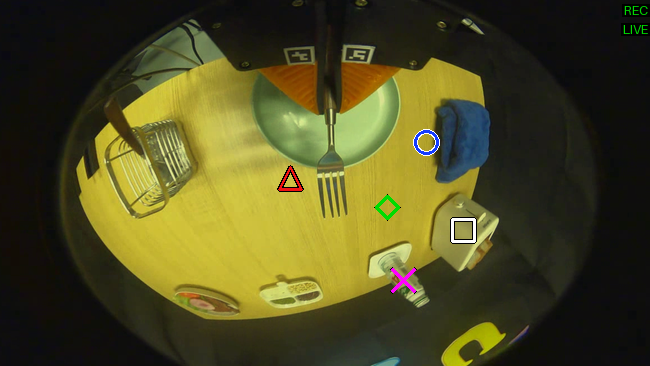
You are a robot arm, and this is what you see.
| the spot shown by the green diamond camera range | 34.1 centimeters |
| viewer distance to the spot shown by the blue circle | 28.8 centimeters |
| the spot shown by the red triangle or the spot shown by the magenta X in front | the spot shown by the red triangle |
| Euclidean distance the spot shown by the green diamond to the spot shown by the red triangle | 20.3 centimeters |
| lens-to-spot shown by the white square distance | 30.9 centimeters |
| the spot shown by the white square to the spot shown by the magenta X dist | 18.5 centimeters |
